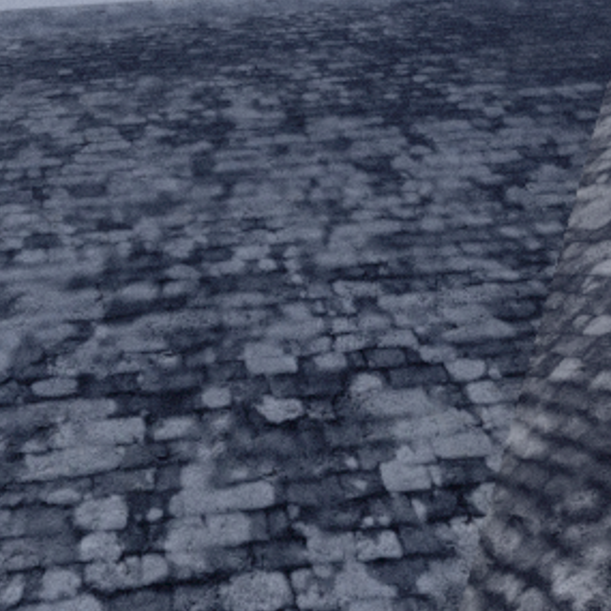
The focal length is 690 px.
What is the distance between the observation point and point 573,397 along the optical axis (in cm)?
425

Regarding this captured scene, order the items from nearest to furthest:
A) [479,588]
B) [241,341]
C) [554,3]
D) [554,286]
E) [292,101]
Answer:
1. [479,588]
2. [241,341]
3. [554,286]
4. [292,101]
5. [554,3]

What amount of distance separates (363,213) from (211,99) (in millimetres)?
2041

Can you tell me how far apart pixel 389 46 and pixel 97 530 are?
5965 millimetres

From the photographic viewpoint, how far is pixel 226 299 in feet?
15.8

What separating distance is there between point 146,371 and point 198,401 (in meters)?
0.40

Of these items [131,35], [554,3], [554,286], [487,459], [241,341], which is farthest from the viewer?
[554,3]

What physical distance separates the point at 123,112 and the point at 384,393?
12.1ft

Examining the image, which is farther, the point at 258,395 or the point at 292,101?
the point at 292,101

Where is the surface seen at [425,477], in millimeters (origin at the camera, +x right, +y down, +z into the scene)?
(650, 991, 4104)

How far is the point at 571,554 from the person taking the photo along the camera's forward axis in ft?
11.2

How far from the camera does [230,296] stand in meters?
4.83

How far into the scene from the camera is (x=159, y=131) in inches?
241

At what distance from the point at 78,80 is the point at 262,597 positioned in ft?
17.5

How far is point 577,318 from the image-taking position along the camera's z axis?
15.8 ft

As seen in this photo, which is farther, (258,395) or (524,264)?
(524,264)

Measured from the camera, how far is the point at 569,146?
6.61 meters

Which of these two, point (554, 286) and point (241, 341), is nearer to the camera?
point (241, 341)

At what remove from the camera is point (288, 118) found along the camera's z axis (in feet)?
21.2

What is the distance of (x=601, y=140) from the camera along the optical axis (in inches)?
258

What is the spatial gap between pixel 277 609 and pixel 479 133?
4650 mm

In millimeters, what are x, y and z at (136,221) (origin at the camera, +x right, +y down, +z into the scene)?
(-1327, -649, 5226)

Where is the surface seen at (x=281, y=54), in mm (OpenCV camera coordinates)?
(-308, -2549, 7346)
